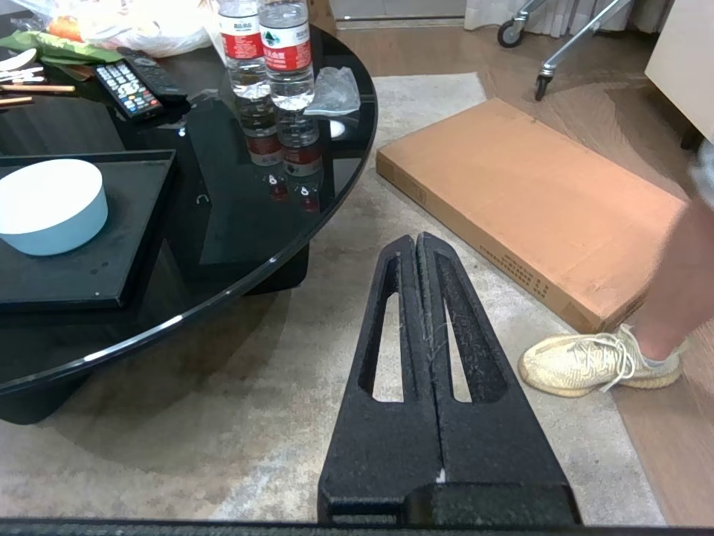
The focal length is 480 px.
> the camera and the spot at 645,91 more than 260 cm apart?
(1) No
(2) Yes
(1) No
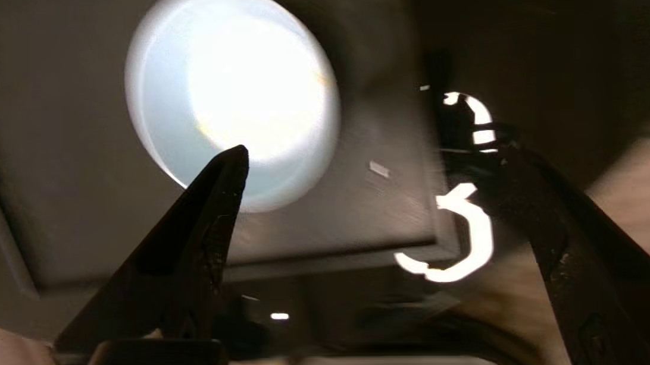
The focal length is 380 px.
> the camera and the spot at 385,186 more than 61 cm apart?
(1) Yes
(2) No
(2) No
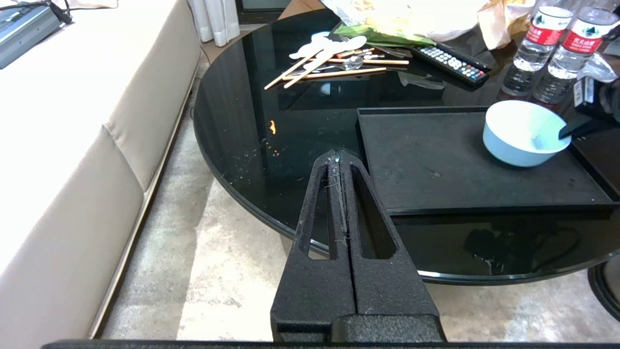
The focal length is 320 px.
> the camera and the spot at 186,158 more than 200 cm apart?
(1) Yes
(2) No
(2) No
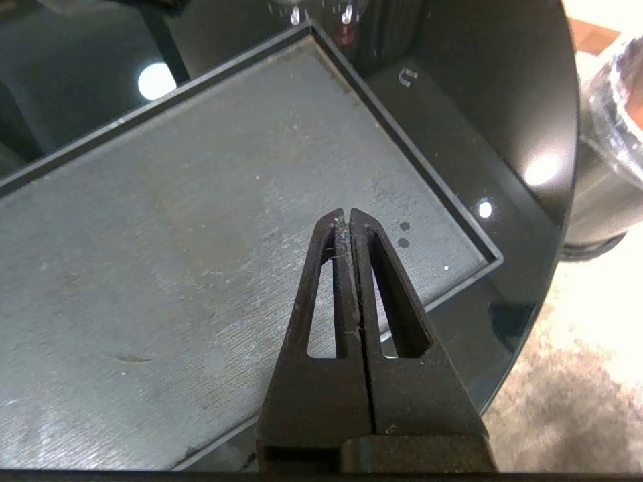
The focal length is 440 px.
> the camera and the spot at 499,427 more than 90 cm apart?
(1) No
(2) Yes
(1) No
